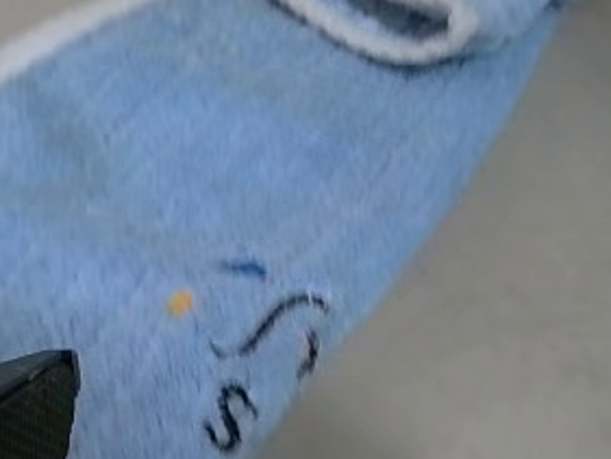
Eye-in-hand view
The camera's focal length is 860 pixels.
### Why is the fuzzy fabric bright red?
It's light blue, not red.

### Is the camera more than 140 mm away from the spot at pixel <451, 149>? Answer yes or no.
yes

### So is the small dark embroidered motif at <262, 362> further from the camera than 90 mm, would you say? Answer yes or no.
yes

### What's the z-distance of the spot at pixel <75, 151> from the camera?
199 mm

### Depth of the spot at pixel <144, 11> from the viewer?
246 mm

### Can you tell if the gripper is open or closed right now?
It isn't clear, because only one dark finger tip shows at the left edge.

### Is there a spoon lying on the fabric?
No, there is no spoon in view.

